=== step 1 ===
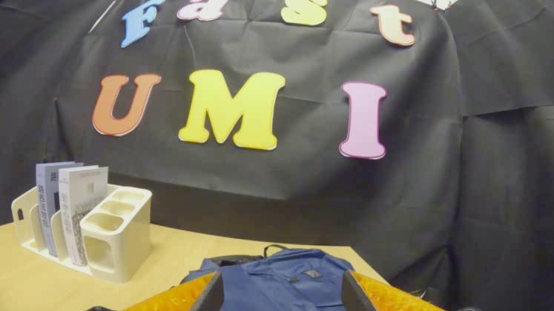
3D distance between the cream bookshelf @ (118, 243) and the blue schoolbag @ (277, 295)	318 millimeters
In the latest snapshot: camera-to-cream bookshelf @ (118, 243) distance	344 millimeters
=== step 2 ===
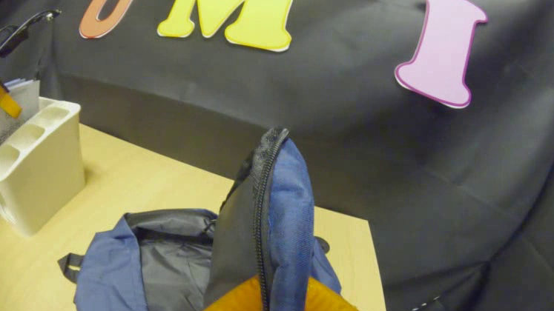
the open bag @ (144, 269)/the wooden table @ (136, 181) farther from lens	the wooden table
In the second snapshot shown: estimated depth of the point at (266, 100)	489 millimeters
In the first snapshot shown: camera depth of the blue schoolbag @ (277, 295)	382 millimeters
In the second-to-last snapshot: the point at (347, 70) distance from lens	817 millimeters
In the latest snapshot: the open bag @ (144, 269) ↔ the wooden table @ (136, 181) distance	277 millimeters
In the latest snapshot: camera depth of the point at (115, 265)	252 millimeters
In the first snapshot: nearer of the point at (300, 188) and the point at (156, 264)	the point at (156, 264)
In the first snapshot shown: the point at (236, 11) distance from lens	871 millimeters
